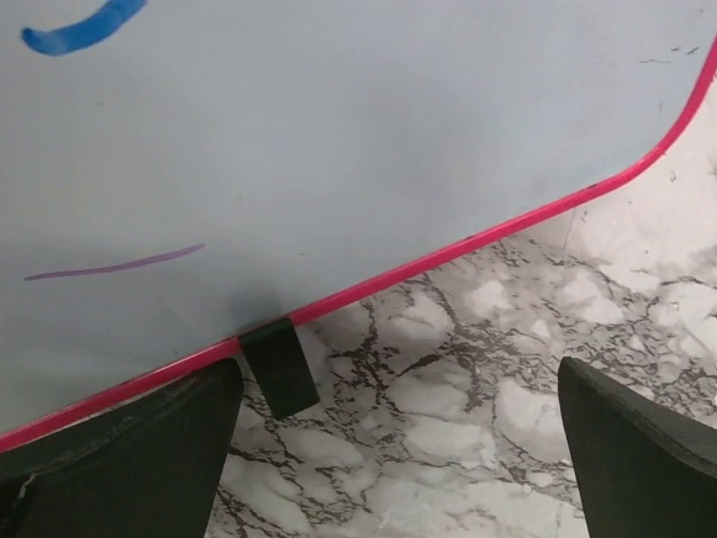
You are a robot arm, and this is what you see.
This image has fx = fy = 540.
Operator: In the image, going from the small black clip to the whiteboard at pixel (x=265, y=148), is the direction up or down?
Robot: up
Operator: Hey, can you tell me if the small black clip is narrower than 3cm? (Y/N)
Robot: Y
